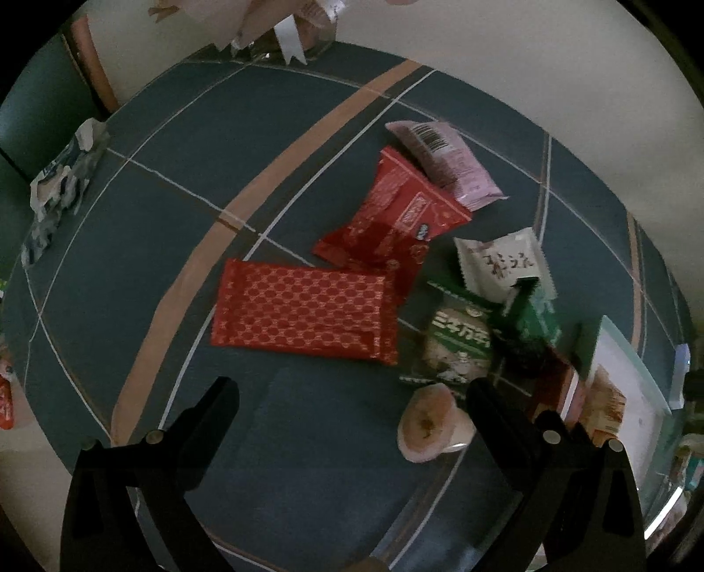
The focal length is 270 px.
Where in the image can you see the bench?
(185, 185)

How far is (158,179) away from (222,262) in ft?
0.441

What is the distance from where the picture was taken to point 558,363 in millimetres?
122

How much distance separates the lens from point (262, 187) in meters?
0.196

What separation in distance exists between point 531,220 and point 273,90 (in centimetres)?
31.6

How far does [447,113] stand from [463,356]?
0.270 m

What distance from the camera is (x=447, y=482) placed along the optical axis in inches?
5.83

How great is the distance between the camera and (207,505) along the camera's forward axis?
13.0cm

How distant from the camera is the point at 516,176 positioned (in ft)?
0.731

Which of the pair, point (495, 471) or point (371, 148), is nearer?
point (495, 471)

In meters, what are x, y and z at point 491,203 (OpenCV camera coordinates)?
(0.127, -0.089, 0.209)

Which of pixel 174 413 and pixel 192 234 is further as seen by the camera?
pixel 192 234

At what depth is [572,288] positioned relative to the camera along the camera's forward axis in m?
0.194

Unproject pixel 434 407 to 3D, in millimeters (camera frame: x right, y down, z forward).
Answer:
(46, 59, 138)

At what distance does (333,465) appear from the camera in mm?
148

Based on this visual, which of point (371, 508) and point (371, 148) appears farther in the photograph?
point (371, 148)

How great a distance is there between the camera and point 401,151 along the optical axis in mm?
216

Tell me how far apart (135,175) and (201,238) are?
0.145 meters
